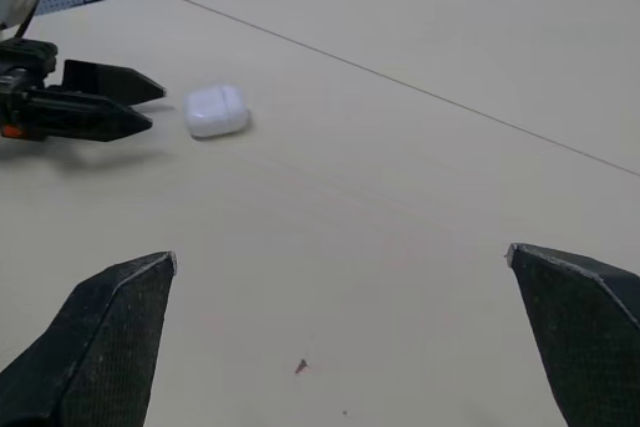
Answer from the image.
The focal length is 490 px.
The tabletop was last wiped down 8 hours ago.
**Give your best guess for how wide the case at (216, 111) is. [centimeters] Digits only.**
4.4

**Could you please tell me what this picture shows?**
A small white rounded case lies on a pale tabletop near a black robotic gripper, with the camera's own dark gripper fingers in the foreground.

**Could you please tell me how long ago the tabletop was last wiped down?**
8 hours ago

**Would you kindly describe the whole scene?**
The view looks down on a pale, mostly empty surface crossed by a thin dark line. Two dark gripper fingers reach in from the lower left and lower right, and a second black gripper at the upper left points toward a small, glossy white case. A tiny reddish-brown speck lies near the bottom centre.

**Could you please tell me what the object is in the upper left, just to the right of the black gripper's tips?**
A white earbud case

